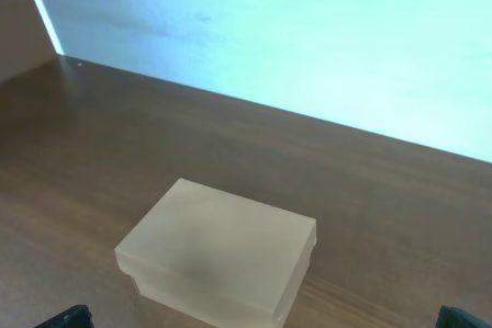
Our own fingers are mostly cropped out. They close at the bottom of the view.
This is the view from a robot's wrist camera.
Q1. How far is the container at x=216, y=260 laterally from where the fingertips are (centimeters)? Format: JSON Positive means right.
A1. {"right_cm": -5.8}

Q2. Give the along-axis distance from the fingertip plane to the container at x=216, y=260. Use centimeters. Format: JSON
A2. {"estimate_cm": 25.3}

